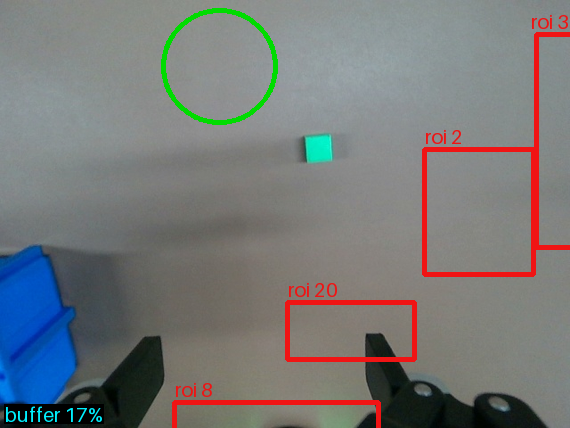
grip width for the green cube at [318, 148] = 4 centimetres
